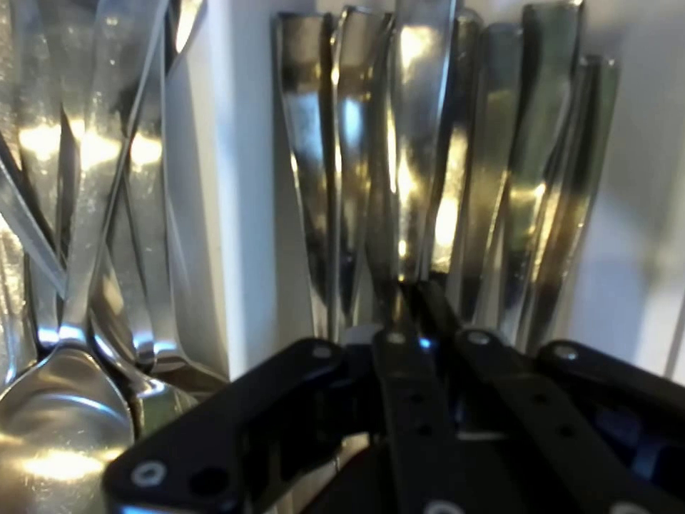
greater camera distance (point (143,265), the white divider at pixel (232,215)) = point (143,265)
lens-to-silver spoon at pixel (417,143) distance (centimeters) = 16
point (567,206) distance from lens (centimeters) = 17
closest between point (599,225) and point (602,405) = point (602,405)
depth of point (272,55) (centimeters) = 16
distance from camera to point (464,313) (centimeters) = 18
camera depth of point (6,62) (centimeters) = 16
